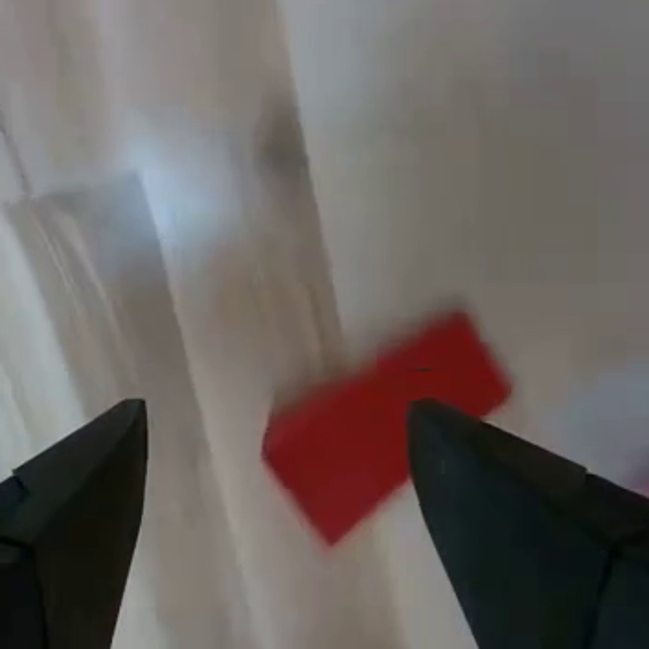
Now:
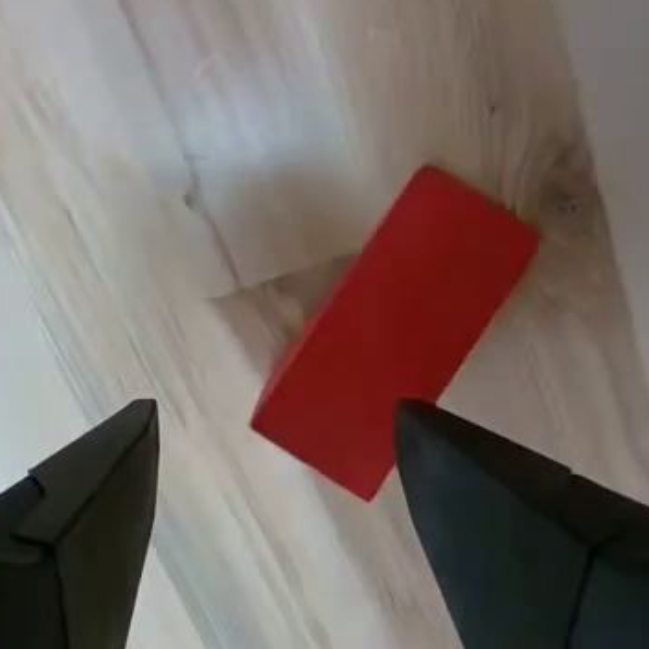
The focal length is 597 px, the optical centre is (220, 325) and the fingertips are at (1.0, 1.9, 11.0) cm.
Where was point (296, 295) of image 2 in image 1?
[74, 213]
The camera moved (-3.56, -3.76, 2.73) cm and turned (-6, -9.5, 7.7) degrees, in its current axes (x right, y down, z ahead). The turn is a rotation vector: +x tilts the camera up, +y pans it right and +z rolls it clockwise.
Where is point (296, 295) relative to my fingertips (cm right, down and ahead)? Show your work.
Match in image 1: (74, 213)
Lens distortion: small
With the camera's turn undone = (74, 213) rotated by (6, 9.5, -7.7) degrees = (156, 165)
Disparity in x = 156 - 296 = -140 px
Pixels from centre = 156 - 220 = -64 px
Depth = (focal length * move right - pixels from centre * move ahead) / disparity = (597 * (-3.56) - (-64) * 2.73) / (-140) = (-2125.32 - (-174.72)) / (-140) = -1950.6 / (-140) = 13.9 cm
Right of the camera = (x - centre x) * depth / focal length = (296 - 220) * 13.9 / 597 = 1.8 cm
Down from the camera = (y - centre y) * depth / focal length = (295 - 325) * 13.9 / 597 = -0.7 cm
Offset = (right, down, depth) - fingertips = (1.8, -0.7, 13.9) - (1.0, 1.9, 11.0) = (0.8, -2.6, 2.9) cm
If I closed now, would that point be between the fingertips? no
